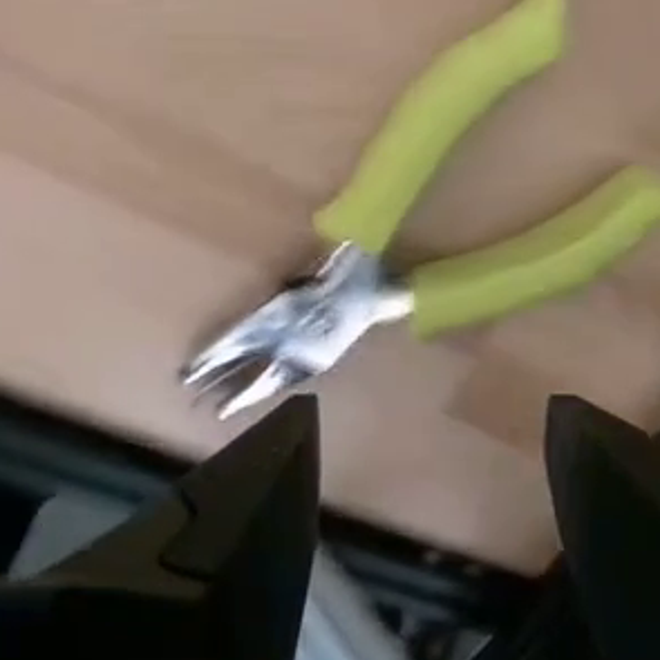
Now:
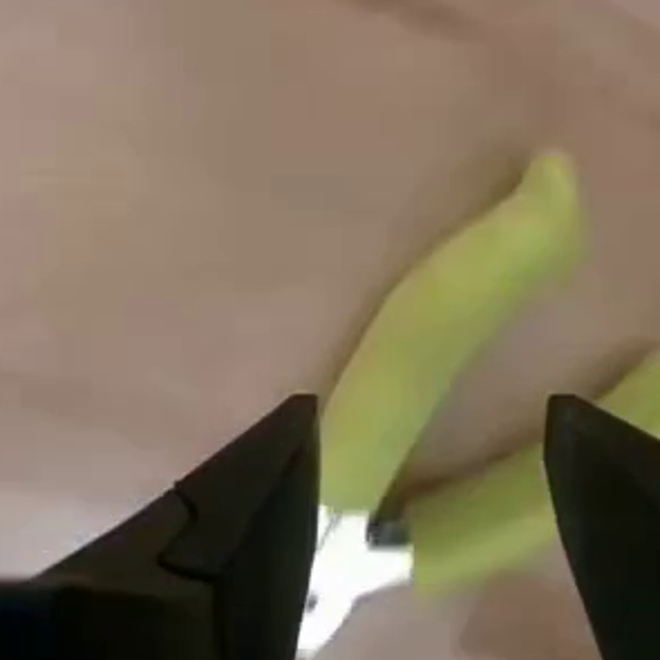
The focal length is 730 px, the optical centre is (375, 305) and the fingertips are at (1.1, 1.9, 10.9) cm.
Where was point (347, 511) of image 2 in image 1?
[361, 249]
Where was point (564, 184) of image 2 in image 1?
out of view
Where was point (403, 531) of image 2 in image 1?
[402, 284]
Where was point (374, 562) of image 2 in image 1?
[380, 300]
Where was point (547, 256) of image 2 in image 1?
[535, 51]
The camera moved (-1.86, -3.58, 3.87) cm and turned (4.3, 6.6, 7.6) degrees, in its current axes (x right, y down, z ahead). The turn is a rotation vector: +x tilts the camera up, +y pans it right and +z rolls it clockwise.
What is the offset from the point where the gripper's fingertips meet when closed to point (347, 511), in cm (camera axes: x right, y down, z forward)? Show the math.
Same point in image 1: (361, 249)
Lens distortion: small
Without the rotation = (361, 249) rotated by (-4.3, -6.6, -7.6) degrees = (273, 311)
Shift in y = 311 - 511 = -200 px
Pixels from centre = 311 - 305 = 6 px
Depth = (focal length × move down - pixels from centre × move ahead) / shift = (730 × (-3.58) - 6 × 3.87) / (-200) = (-2613.4 - 23.22) / (-200) = -2636.62 / (-200) = 13.2 cm
Right of the camera = (x - centre x) × depth / focal length = (347 - 375) × 13.2 / 730 = -0.5 cm
Down from the camera = (y - centre y) × depth / focal length = (511 - 305) × 13.2 / 730 = 3.7 cm
From the fingertips = (right, down, depth) - fingertips = (-0.5, 3.7, 13.2) - (1.1, 1.9, 10.9) = (-1.6, 1.8, 2.3) cm
If I closed now, would that point be between the fingertips? no
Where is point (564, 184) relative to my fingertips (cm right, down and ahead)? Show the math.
Same point in image 1: out of view, so can't triangulate
Depth ≈ 12.2 cm
Right of the camera = (x - centre x) × depth / focal length = (564 - 375) × 12.2 / 730 = 3.2 cm
Down from the camera = (y - centre y) × depth / focal length = (184 - 305) × 12.2 / 730 = -2.0 cm
From the fingertips = (right, down, depth) - fingertips = (3.2, -2.0, 12.2) - (1.1, 1.9, 10.9) = (2.1, -3.9, 1.3) cm
If I closed now, would that point be between the fingertips? no
